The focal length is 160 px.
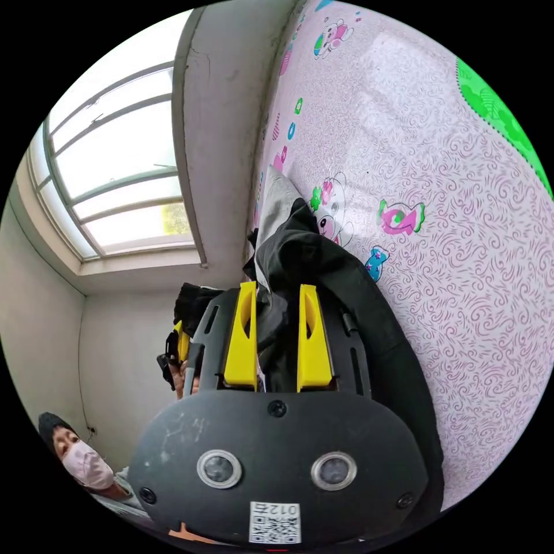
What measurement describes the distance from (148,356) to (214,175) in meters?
2.503

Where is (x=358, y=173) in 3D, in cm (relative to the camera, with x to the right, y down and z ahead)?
(11.7, -15.3, 18.1)

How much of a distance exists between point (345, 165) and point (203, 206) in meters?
1.387

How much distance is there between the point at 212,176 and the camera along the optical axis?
3.402ft

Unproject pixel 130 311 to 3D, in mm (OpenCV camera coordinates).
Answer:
(-2337, 456, 1973)

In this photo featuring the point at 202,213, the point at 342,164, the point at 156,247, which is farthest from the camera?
the point at 156,247

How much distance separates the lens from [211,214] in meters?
1.369

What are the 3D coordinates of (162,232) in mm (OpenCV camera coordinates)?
(-1598, -707, 1908)

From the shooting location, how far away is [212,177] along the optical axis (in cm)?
104.6

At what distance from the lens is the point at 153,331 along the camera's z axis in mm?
1995

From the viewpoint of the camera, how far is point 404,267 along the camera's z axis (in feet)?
0.453

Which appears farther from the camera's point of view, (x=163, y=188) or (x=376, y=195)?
(x=163, y=188)

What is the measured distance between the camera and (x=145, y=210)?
5.011ft

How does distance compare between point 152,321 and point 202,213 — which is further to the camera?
point 152,321

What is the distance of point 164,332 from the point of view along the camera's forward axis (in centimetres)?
204.8

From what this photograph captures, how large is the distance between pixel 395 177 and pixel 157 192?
211.0 cm

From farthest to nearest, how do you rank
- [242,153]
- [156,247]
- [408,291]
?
[156,247]
[242,153]
[408,291]

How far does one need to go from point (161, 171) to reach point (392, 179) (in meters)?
1.872

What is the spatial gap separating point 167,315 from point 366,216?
272.7 cm

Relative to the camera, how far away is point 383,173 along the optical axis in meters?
0.141

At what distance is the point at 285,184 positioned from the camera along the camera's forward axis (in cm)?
37.7

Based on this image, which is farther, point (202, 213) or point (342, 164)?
point (202, 213)

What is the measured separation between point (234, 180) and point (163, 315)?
7.138 ft
